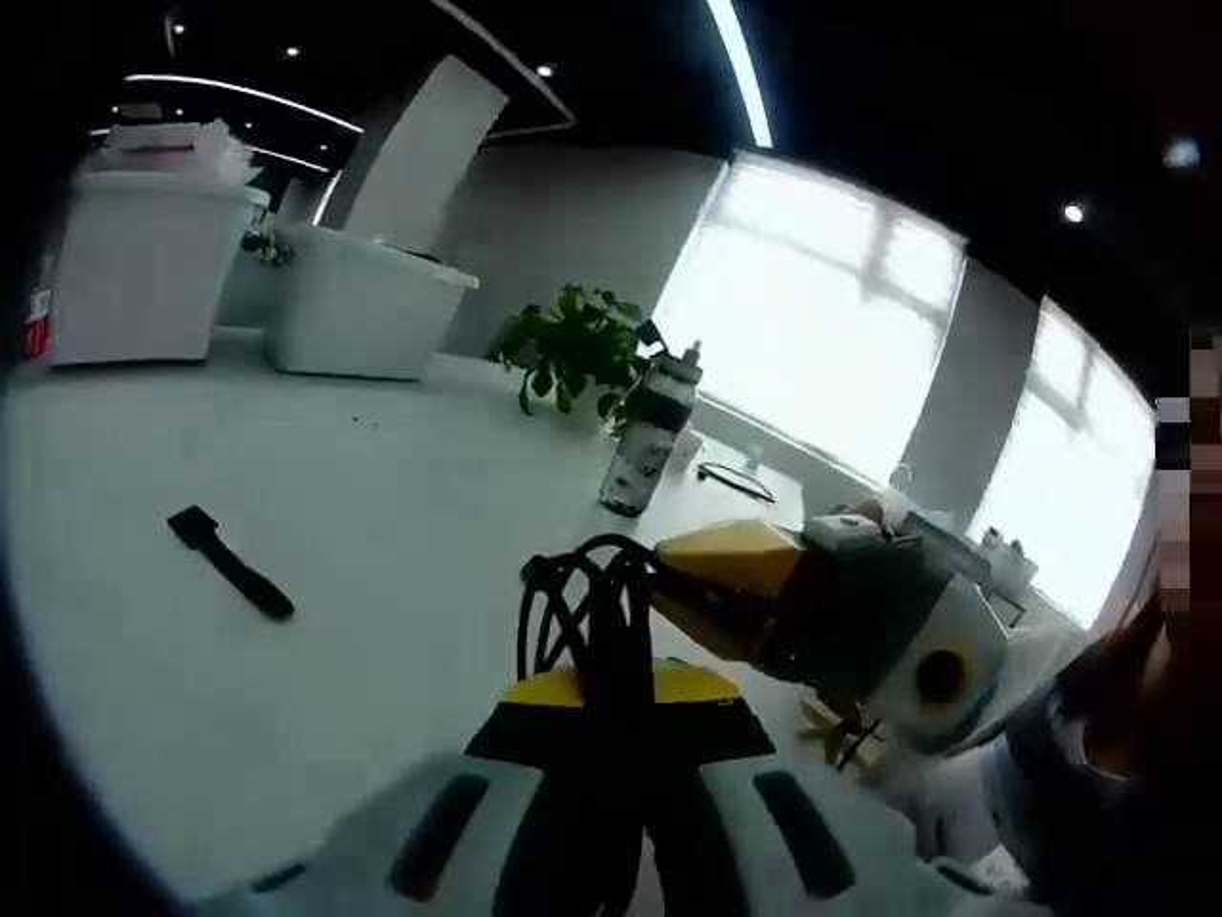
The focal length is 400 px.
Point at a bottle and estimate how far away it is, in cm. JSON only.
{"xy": [650, 440], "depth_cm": 50.4}
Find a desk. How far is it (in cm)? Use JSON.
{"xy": [287, 480], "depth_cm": 26.9}
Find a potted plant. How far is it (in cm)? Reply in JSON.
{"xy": [573, 346], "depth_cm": 83.5}
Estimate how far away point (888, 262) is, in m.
1.862
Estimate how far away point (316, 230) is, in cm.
37.0
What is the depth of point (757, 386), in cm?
228.8
